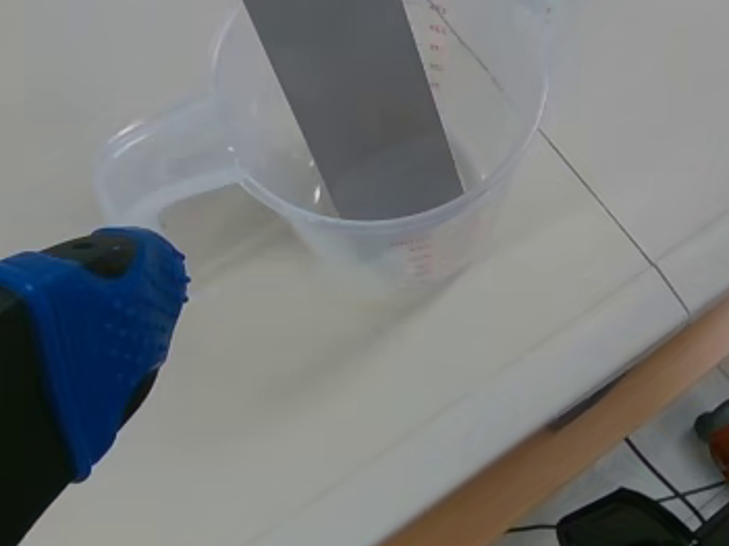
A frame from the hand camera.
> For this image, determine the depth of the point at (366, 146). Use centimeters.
about 27.1 centimeters
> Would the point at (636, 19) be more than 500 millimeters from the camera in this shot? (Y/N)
N
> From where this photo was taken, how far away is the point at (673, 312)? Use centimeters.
about 28.3 centimeters
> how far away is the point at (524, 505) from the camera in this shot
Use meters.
about 0.473 meters
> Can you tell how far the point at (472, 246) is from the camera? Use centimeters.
about 29.1 centimeters
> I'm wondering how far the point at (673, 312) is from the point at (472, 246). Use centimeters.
about 7.5 centimeters
